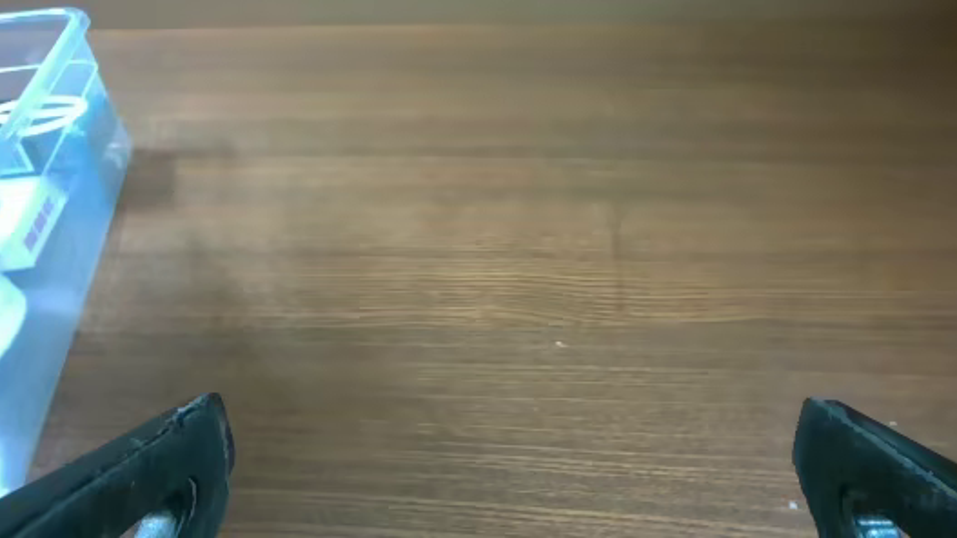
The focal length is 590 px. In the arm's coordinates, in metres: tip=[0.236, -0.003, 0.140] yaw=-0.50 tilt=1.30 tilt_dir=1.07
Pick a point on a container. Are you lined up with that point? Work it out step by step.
Container: at (31, 184)
Going straight down, the gripper lands: below the picture
Gap right in the picture ≈ -0.262 m
Gap up in the picture ≈ 0.191 m
Picture right, in the arm's axes = (cos(yaw), sin(yaw)) = (cos(-0.50), sin(-0.50)) = (0.878, -0.479)
Picture up, in the arm's axes = (-sin(yaw), cos(yaw)) = (0.479, 0.878)
Move = gap right × picture right + gap up × picture up = -0.262 × (0.878, -0.479) + 0.191 × (0.479, 0.878) = (-0.139, 0.293) m
Target = tip + move = (0.236, -0.003) + (-0.139, 0.293) = (0.097, 0.290) m
Length of the move = √((-0.139)² + 0.293²) = 0.324 m
Lined up (within 0.02 m)? 0.324 ≥ 0.02, so no
